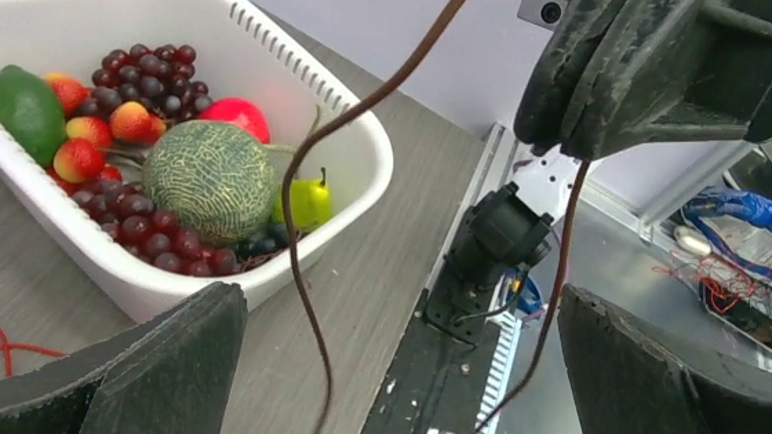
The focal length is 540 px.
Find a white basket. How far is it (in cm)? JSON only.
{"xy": [50, 26], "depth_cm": 48.7}
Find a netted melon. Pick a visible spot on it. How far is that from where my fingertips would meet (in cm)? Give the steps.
Where the fingertips would meet: pixel (399, 292), depth ≈ 14.9 cm
Netted melon: pixel (210, 174), depth ≈ 45.6 cm
Forward = object depth - fingertip depth = 45.6 - 14.9 = 30.7 cm
Right of the fingertips ≈ -16.7 cm
Down from the fingertips ≈ -6.2 cm
Distance = sqrt(forward^2 + right^2 + down^2) = sqrt(30.7^2 + (-16.7)^2 + (-6.2)^2) = 35.5 cm
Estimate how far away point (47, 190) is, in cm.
35.8
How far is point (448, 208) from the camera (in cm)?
72.3
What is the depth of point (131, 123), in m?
0.510
